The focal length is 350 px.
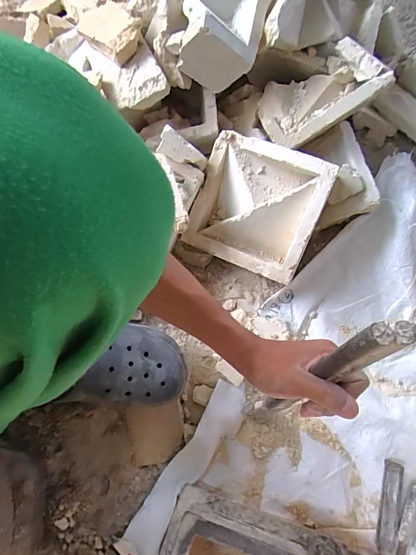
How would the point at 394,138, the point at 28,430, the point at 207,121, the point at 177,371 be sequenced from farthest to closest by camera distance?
the point at 394,138
the point at 207,121
the point at 28,430
the point at 177,371

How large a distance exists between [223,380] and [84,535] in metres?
0.312

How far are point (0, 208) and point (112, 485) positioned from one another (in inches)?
23.55

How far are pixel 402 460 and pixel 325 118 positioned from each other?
0.563 metres

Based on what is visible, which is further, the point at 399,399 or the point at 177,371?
the point at 399,399

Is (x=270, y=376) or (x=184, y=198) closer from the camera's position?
(x=270, y=376)

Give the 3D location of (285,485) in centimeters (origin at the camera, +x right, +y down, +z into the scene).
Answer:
(12.4, 33.1, 56.4)

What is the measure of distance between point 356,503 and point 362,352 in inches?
18.33

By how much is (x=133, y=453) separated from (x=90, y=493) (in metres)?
0.086

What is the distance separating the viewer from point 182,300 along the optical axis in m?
0.348

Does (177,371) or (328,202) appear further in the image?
(328,202)

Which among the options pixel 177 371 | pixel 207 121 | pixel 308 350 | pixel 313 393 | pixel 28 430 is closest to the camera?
pixel 313 393

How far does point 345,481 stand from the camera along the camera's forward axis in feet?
1.841

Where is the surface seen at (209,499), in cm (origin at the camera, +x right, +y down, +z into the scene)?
(0.2, 33.8, 53.8)

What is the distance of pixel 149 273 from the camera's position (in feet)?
0.576

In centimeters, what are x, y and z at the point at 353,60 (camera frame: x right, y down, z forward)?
(23.1, -34.4, 55.9)

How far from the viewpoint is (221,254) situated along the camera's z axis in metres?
0.590

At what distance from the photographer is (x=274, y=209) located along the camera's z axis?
568 mm

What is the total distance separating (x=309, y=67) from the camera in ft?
2.026

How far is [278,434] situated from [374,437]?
153 millimetres

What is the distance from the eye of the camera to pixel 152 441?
21.68 inches

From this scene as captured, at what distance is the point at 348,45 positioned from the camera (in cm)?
58.3

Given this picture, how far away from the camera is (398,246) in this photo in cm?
64.0
